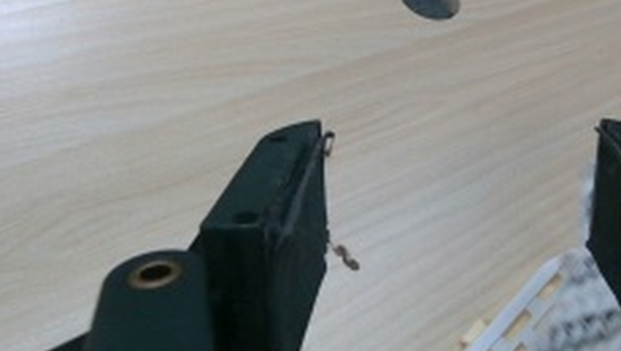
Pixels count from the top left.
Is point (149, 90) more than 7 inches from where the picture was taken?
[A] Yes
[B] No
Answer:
A
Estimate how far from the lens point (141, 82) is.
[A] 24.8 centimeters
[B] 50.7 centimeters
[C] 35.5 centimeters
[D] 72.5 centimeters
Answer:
C
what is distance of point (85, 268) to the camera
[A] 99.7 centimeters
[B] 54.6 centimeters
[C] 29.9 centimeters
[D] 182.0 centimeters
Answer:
C
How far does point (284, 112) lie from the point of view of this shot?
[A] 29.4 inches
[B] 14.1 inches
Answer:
B
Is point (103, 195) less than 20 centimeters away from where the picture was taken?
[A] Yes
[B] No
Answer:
B
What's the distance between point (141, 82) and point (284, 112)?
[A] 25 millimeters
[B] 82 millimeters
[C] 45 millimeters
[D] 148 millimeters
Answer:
B
